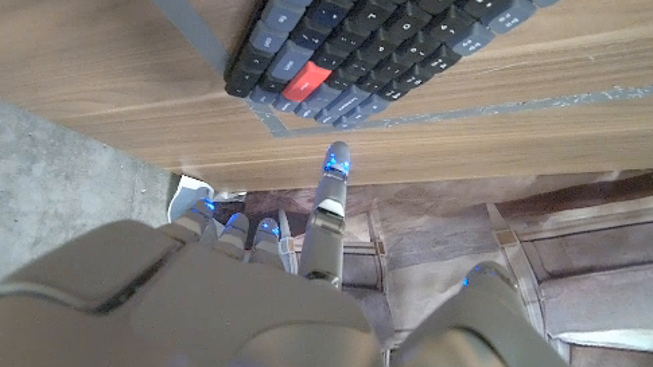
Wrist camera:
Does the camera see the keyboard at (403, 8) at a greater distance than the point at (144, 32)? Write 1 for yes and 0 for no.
0
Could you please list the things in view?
Robotic hand, keyboard, wooden surface, grey tape, patterned brownish material, grey floor, white object
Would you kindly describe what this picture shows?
A grey robotic hand with small blue lights on its fingers reaches toward a dark keyboard with one red key on a wooden surface marked with grey tape.
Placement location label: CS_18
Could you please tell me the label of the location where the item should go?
CS_18
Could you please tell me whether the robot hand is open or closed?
Open, with the index finger extended
